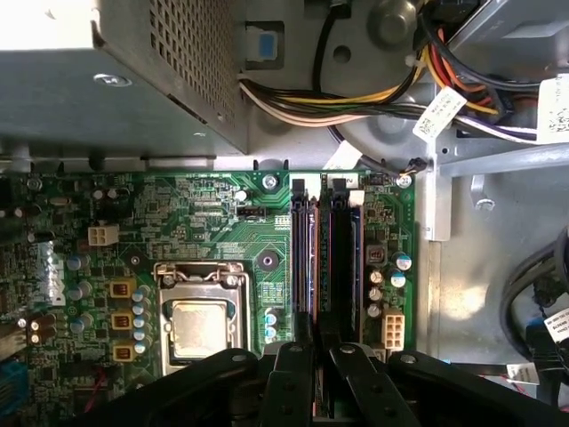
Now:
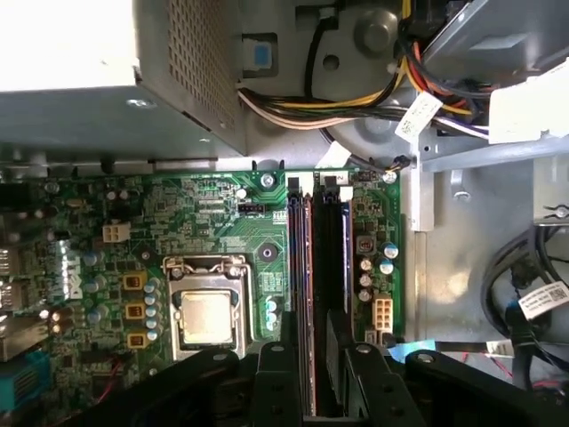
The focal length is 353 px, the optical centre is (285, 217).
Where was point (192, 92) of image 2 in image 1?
[182, 74]
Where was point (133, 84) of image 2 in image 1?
[91, 46]
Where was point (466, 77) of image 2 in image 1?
[491, 73]
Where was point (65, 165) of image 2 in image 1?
[51, 160]
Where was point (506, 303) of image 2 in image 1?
[527, 321]
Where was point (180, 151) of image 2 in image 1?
[176, 147]
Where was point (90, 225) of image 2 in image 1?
[75, 226]
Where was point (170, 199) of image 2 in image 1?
[163, 200]
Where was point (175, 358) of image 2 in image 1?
[165, 374]
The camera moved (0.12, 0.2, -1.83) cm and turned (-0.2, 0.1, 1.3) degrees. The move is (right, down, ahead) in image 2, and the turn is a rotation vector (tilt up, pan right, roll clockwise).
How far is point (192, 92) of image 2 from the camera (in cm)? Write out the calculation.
In image 1: (182, 74)
Lens distortion: small
With the camera's turn undone = (182, 74) rotated by (0.2, -0.1, -1.3) degrees = (178, 75)
Disparity in y = 75 - 92 = -17 px
Pixels from centre = 75 - 217 = -142 px
Depth = (focal length * move down - pixels from centre * move ahead) / disparity = (353 * 0.2 - (-142) * (-1.83)) / (-17) = (70.6 - 259.86) / (-17) = -189.26 / (-17) = 11.1 cm
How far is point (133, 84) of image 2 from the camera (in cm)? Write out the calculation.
In image 1: (91, 46)
Lens distortion: small
With the camera's turn undone = (91, 46) rotated by (0.2, -0.1, -1.3) degrees = (86, 49)
Disparity in x = 86 - 133 = -47 px
Pixels from centre = 86 - 285 = -199 px
Depth = (focal length * move right - pixels from centre * move ahead) / disparity = (353 * 0.12 - (-199) * (-1.83)) / (-47) = (42.36 - 364.17) / (-47) = -321.81 / (-47) = 6.8 cm
